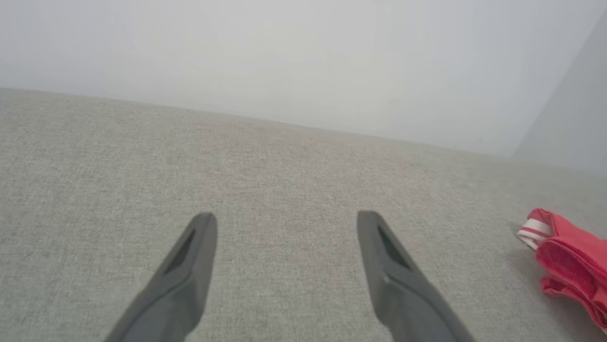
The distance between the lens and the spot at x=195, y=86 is 22.2 in.
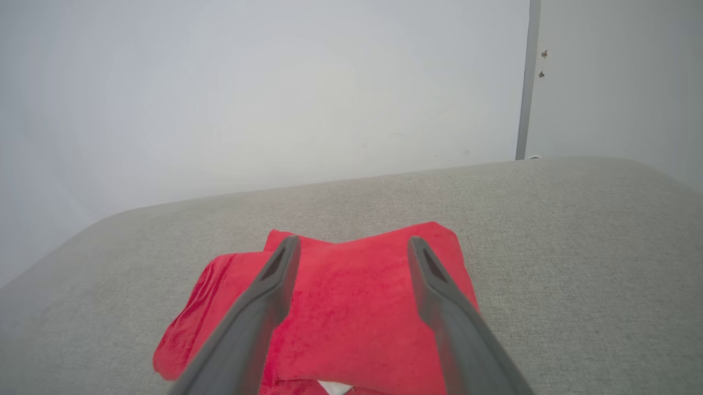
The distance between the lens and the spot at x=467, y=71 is 20.3 in.
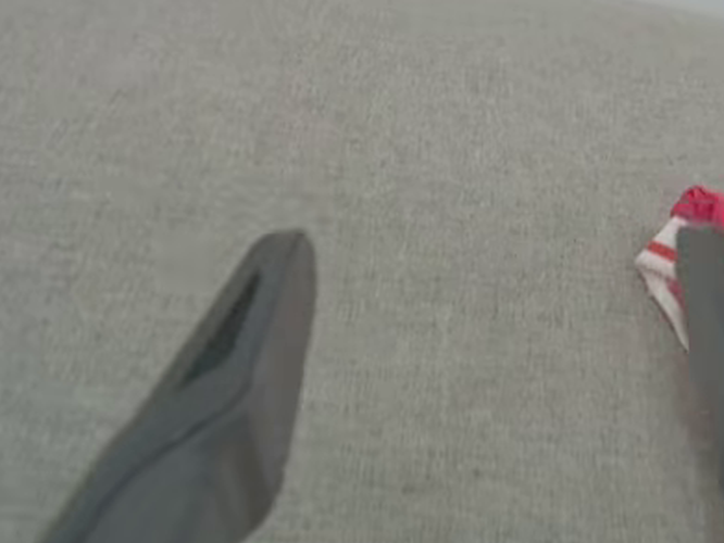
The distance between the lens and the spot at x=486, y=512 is 8.7 in.
